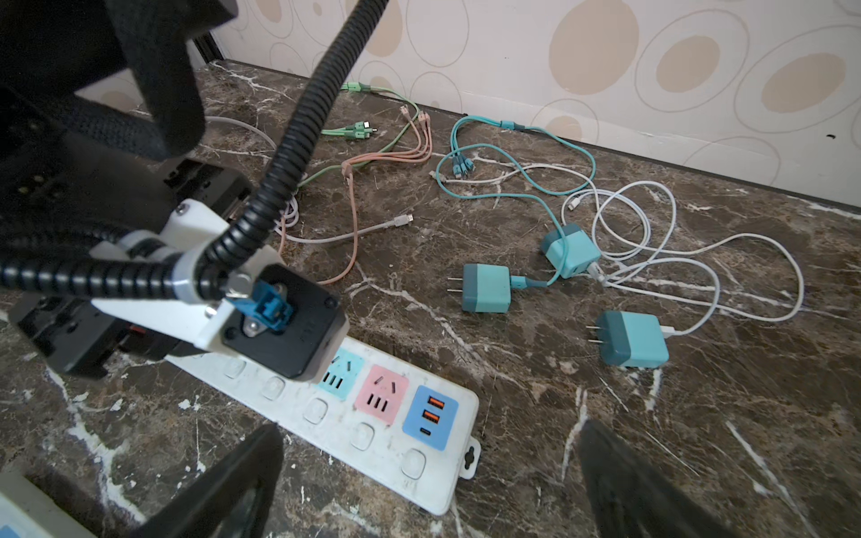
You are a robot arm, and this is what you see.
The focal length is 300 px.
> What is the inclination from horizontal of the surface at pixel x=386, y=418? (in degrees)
1°
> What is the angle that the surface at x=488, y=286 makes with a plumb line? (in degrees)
87°
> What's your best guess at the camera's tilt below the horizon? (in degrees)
56°
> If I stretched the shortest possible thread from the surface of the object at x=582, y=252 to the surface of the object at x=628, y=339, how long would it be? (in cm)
5.0cm
